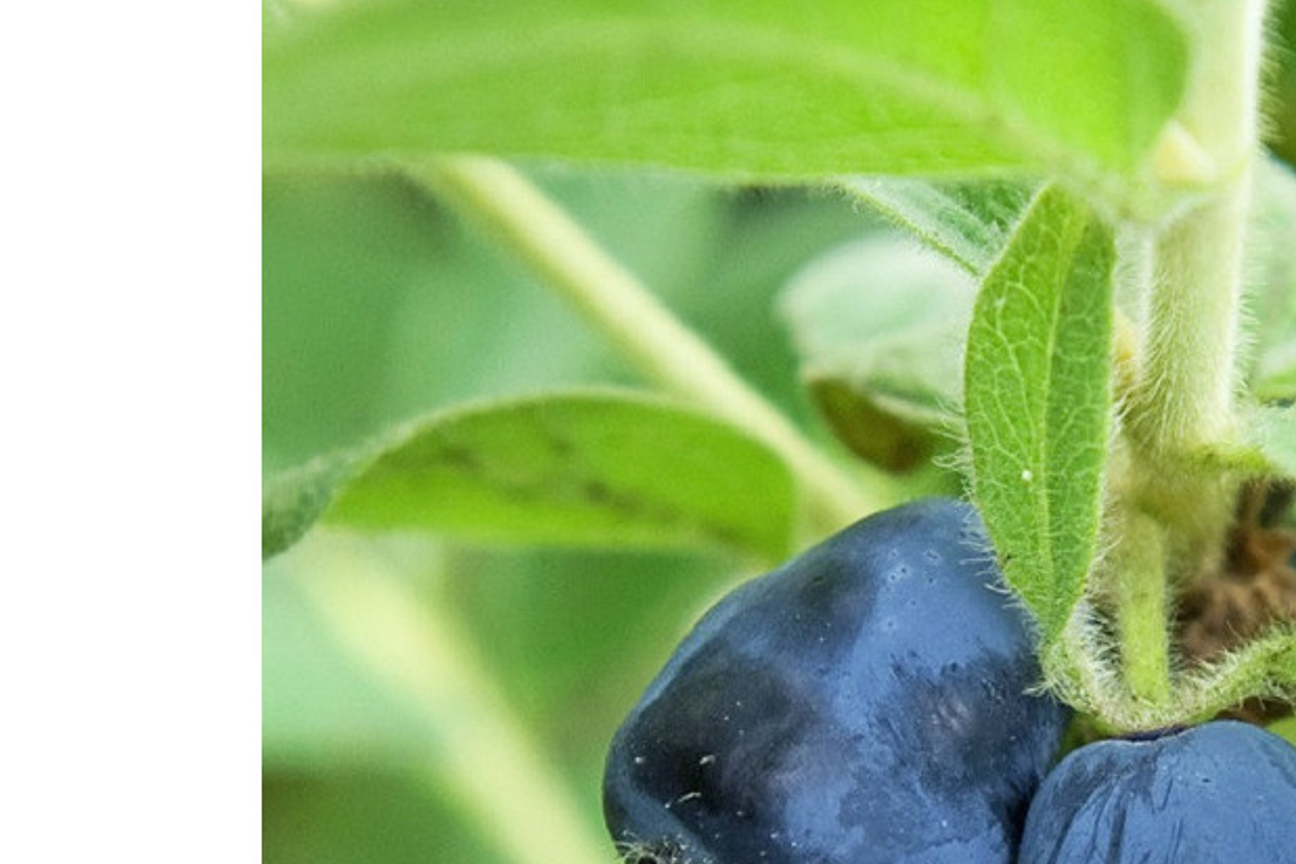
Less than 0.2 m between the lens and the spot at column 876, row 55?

yes

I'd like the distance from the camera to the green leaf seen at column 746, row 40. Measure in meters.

0.11 m

